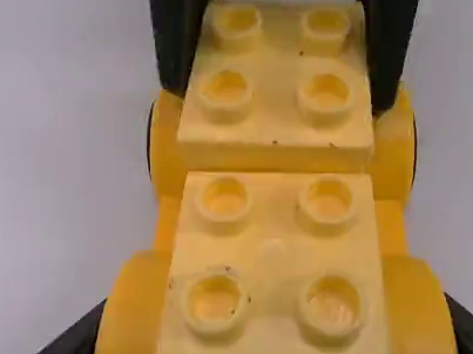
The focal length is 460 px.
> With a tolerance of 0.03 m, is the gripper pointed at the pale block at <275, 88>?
nope
